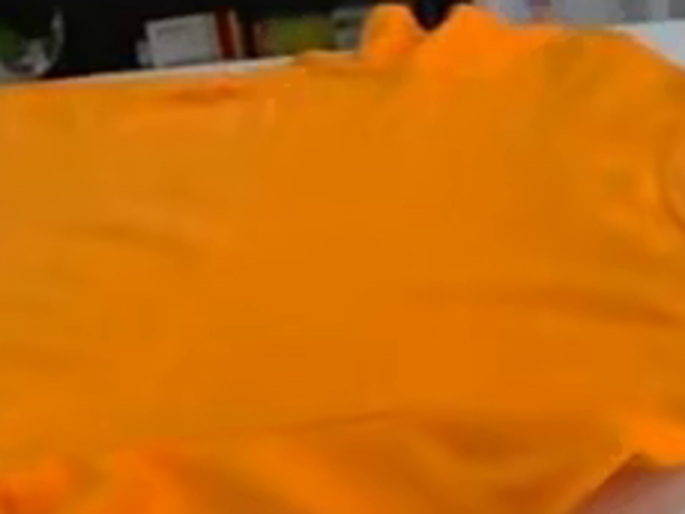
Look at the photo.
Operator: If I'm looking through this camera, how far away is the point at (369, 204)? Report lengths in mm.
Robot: Around 430 mm
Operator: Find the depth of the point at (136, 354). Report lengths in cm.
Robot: Around 34.9 cm
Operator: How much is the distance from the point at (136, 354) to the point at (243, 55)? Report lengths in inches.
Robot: Around 66.5 in
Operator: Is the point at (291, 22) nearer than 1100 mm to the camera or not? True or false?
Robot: False
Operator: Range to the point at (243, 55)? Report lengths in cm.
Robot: Around 197.9 cm
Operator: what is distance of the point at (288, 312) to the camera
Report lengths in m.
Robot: Around 0.356 m
